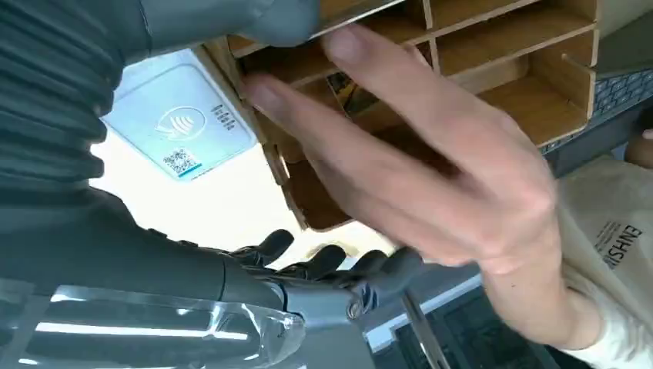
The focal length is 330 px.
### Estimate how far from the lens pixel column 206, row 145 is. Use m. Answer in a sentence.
In this image, the depth of pixel column 206, row 145 is roughly 0.257 m.

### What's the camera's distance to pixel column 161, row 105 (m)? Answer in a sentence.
The distance between the lens and pixel column 161, row 105 is 0.219 m.

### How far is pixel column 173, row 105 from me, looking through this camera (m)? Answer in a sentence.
Pixel column 173, row 105 has a depth from the camera of 0.222 m.

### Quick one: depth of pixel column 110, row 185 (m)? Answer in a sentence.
The depth of pixel column 110, row 185 is 0.260 m.

